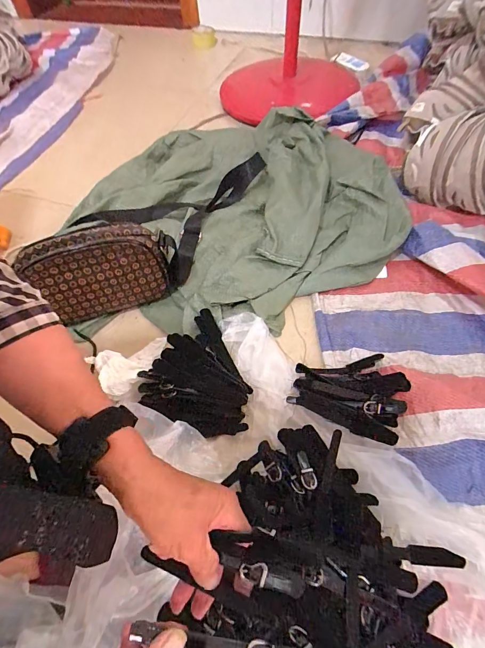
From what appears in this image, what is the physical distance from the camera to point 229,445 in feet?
1.477

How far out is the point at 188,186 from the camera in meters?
0.760

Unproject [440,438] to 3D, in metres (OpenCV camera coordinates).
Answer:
(0.252, 0.146, 0.425)

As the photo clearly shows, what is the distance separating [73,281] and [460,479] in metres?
0.604

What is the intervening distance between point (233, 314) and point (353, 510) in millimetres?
318

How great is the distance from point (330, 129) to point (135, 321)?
66.9cm

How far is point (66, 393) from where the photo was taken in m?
0.262

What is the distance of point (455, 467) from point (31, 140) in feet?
4.331

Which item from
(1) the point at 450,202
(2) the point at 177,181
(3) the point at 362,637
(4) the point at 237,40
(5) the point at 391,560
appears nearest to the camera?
(3) the point at 362,637

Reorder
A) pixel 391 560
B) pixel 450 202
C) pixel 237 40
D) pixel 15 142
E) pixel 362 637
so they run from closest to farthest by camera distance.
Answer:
pixel 362 637 < pixel 391 560 < pixel 450 202 < pixel 15 142 < pixel 237 40

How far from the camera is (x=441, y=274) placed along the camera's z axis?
55.7 cm

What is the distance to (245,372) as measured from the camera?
0.491 metres

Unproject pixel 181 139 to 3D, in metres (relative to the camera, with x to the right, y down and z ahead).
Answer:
(-0.156, -0.471, 0.854)

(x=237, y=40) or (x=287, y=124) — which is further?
(x=237, y=40)

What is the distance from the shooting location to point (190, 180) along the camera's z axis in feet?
2.507

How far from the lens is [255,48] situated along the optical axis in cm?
129.4

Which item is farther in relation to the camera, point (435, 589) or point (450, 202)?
point (450, 202)

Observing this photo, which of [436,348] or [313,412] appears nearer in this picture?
[313,412]

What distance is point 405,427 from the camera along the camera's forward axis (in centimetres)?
44.7

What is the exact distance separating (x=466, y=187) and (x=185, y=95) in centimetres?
137.4

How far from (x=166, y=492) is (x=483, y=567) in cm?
31.9

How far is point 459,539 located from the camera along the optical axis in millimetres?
327

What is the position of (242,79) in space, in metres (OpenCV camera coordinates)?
(-0.001, -0.799, 1.094)
